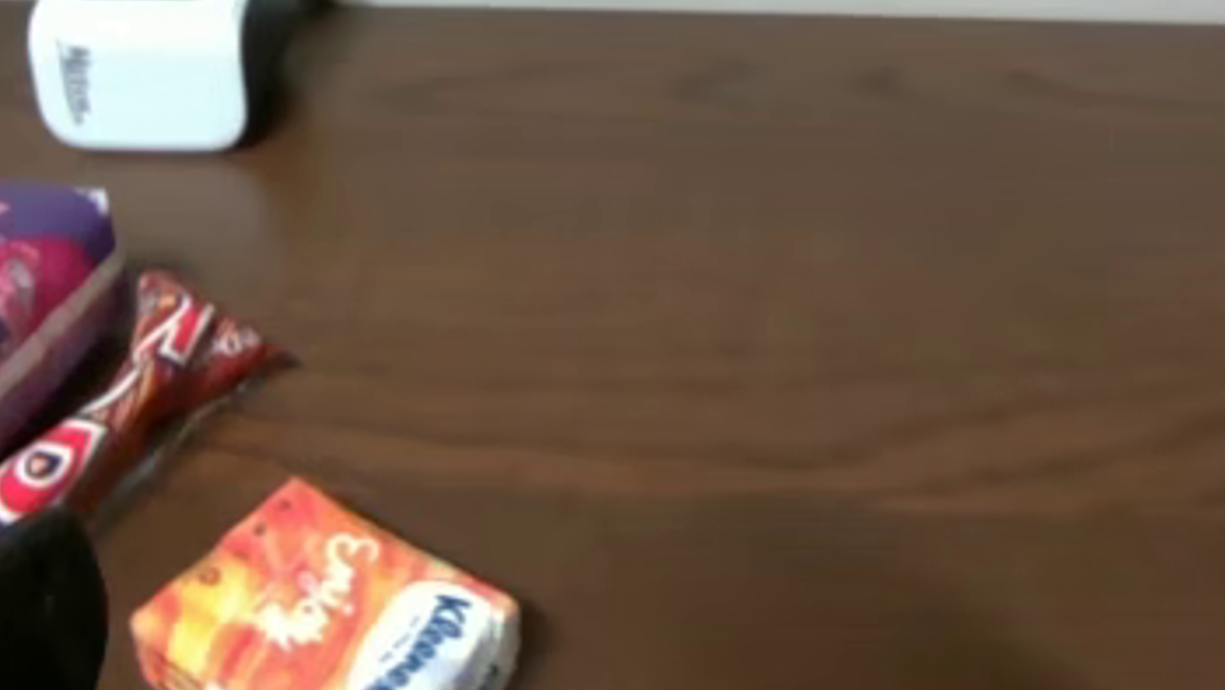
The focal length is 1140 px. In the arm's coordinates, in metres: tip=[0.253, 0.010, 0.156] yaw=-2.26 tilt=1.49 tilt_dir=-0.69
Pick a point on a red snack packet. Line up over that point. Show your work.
Red snack packet: pixel (194, 352)
Spot straight below the gripper: below the picture
Offset right in the picture ~ -0.133 m
Offset up in the picture ~ 0.195 m
Picture right, in the arm's axes = (cos(yaw), sin(yaw)) = (cos(-2.26), sin(-2.26)) = (-0.636, -0.772)
Picture up, in the arm's axes = (-sin(yaw), cos(yaw)) = (0.772, -0.636)
Move = offset right * picture right + offset up * picture up = -0.133 * (-0.636, -0.772) + 0.195 * (0.772, -0.636) = (0.235, -0.021) m
New position = tip + move = (0.253, 0.010) + (0.235, -0.021) = (0.488, -0.011) m
Length of the move = sqrt(0.235**2 + (-0.021)**2) = 0.236 m
Lined up already (within 0.02 m)? 0.236 >= 0.02, so no
